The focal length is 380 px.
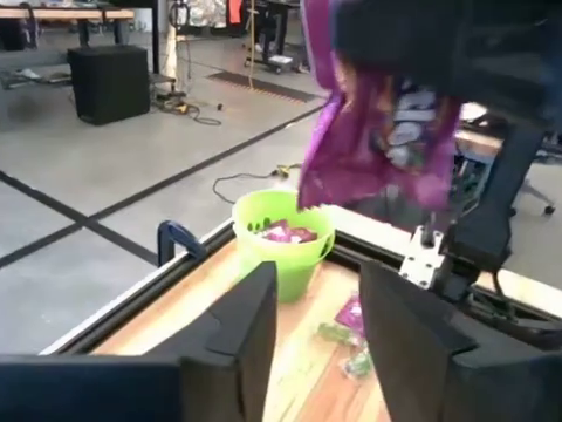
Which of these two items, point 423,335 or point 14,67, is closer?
point 423,335

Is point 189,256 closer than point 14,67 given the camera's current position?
Yes

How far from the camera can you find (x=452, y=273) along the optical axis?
1.887 feet

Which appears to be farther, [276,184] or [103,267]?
[276,184]

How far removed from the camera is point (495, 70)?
109mm

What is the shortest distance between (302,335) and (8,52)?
12.029ft

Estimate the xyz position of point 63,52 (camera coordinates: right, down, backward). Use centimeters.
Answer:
(-189.6, -138.3, -332.5)

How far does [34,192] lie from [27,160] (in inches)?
20.53

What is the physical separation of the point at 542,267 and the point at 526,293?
84.01 inches

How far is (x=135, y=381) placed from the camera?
0.04 metres

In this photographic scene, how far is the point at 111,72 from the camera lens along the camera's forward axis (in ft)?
10.73

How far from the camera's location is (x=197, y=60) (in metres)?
5.74

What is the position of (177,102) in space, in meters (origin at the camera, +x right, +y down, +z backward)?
(-1.110, -1.159, -4.086)

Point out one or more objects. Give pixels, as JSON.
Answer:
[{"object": "magenta-purple candy packet", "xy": [381, 129]}, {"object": "lime green bucket", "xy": [280, 239]}]

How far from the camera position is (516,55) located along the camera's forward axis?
11.0 cm

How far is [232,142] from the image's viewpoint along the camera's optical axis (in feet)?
11.31

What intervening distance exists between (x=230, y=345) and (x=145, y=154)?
10.412ft

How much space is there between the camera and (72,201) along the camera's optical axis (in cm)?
228.7
